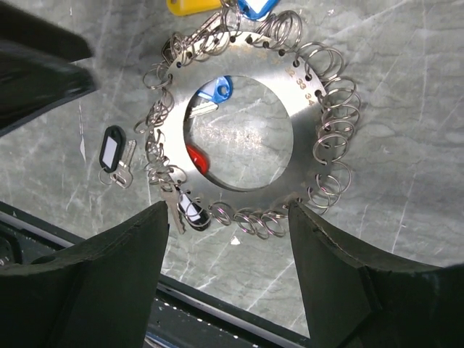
<question>If you widened the canvas to add room next to the bare silver key seen at [121, 175] on the side away from the blue key seen at [216, 90], which edge would you extend, right or left?</question>
<answer>Left</answer>
<question>When pixel columns are numbered from the left, which object has the smaller column index, the blue key seen at [216, 90] or the bare silver key seen at [121, 175]?</question>
<answer>The bare silver key</answer>
<question>Looking from the bottom of the picture upward, is the bare silver key seen at [121, 175] seen later than the blue key seen at [216, 90]?</question>
<answer>No</answer>
